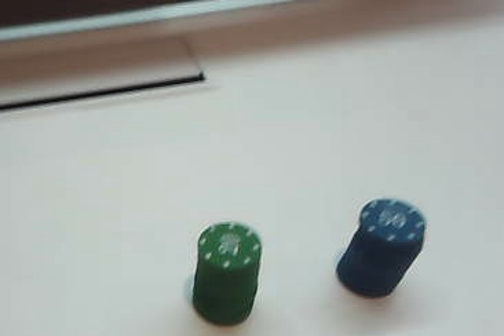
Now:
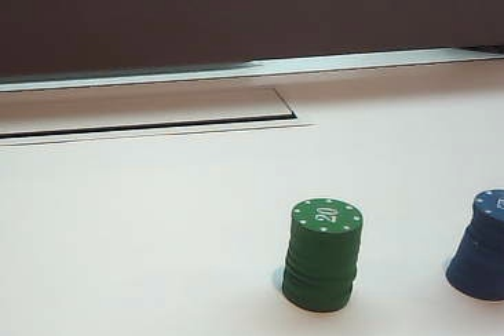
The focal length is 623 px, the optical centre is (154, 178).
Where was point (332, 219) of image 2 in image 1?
[234, 251]
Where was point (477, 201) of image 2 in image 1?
[363, 215]
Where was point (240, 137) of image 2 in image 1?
[150, 108]
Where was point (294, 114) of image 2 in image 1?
[202, 75]
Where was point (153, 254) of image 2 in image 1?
[70, 269]
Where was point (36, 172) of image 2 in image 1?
out of view
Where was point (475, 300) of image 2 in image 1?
[360, 299]
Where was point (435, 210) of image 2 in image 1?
[331, 191]
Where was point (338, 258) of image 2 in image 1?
[239, 283]
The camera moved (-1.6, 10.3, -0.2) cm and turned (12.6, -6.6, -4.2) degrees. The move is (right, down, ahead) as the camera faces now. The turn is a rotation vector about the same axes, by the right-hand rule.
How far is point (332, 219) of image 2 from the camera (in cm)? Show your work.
In image 1: (234, 251)
Lens distortion: small
Corrected for the turn = (234, 251) rotated by (-12.6, 6.6, 4.2) degrees = (304, 408)
Disparity in y = 408 − 219 = 189 px
Pixels from centre = 408 − 178 = 230 px
Depth = (focal length × move down − pixels from centre × move ahead) ÷ disparity = (623 × 10.3 − 230 × (-0.2)) ÷ 189 = (6416.9 − (-46)) ÷ 189 = 6462.9 ÷ 189 = 34.2 cm
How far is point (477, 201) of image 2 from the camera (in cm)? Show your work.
In image 1: (363, 215)
Lens distortion: small
Corrected for the turn = (363, 215) rotated by (-12.6, 6.6, 4.2) degrees = (449, 382)
Disparity in y = 382 − 201 = 181 px
Pixels from centre = 382 − 178 = 204 px
Depth = (focal length × move down − pixels from centre × move ahead) ÷ disparity = (623 × 10.3 − 204 × (-0.2)) ÷ 181 = (6416.9 − (-40.8)) ÷ 181 = 6457.7 ÷ 181 = 35.7 cm
